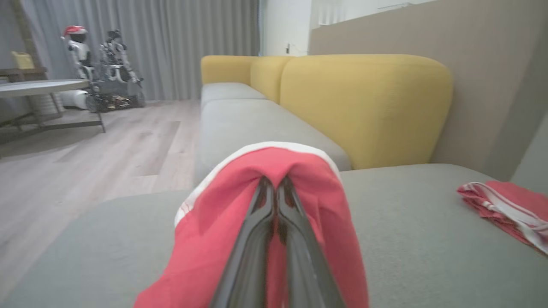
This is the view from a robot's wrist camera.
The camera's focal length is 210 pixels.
Determine whether the spot at pixel (80, 81) is positioned at a distance of less than 3 metres from the camera.
Answer:
Yes
Find which of the spot at pixel (415, 229) and the spot at pixel (179, 127) lies farther from the camera.
Answer:
The spot at pixel (179, 127)
Kindly provide the distance between the spot at pixel (117, 152) and the spot at pixel (179, 127).
Answer:
0.69 metres
I'd like the distance from the camera to the spot at pixel (139, 196).
Answer:
0.47 metres
Find the real distance, not the image one, between the spot at pixel (493, 247) and the spot at pixel (415, 229).
Answer:
0.13 metres
